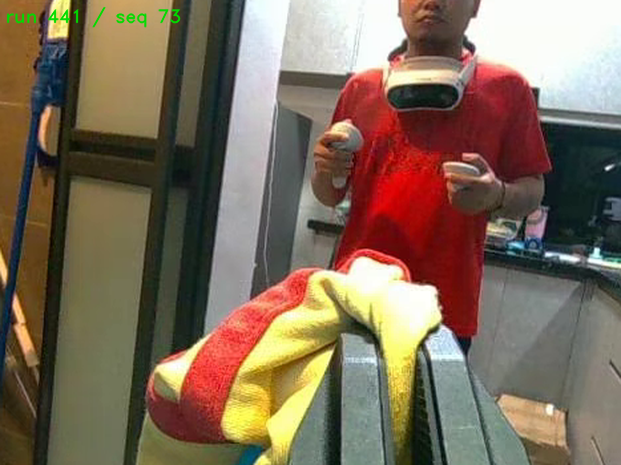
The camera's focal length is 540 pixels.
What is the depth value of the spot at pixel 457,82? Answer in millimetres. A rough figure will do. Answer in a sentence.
The spot at pixel 457,82 sits about 1022mm away.

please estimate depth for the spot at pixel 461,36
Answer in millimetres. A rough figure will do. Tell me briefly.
1092mm from the camera.

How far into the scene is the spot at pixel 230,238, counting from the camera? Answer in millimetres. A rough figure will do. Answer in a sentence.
I'd estimate 1206mm.

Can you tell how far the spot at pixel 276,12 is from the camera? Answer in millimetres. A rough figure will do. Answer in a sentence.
The spot at pixel 276,12 sits about 1254mm away.

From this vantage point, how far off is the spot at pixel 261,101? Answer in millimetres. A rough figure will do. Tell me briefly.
1243mm.

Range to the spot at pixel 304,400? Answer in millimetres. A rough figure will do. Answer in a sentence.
The depth is 98mm.

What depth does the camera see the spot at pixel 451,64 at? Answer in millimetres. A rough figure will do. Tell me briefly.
Around 1042mm.

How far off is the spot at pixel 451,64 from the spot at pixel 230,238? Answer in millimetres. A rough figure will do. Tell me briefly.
About 588mm apart.

